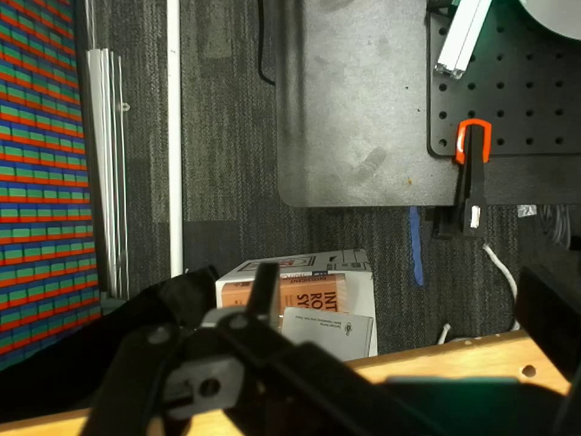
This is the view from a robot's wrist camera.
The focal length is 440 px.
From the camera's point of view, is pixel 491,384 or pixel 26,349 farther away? Pixel 26,349.
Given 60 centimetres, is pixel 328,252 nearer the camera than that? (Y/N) N.
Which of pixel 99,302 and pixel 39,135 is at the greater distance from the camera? Pixel 99,302.
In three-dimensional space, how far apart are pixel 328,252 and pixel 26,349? 73.1 centimetres.
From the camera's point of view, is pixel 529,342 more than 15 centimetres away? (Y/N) Y.
